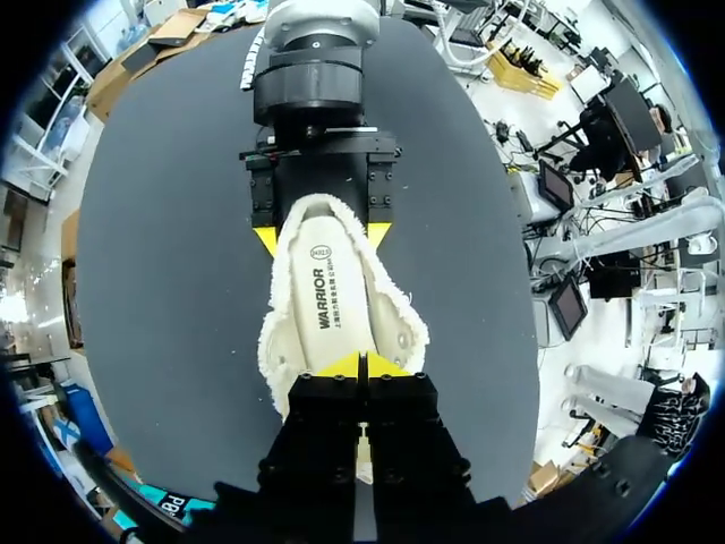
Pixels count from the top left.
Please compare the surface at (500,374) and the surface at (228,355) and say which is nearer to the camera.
The surface at (228,355).
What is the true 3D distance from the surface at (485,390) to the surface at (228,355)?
29.0 cm.
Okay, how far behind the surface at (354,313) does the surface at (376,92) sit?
6.3 cm.
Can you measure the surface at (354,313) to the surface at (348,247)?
5.4 cm.
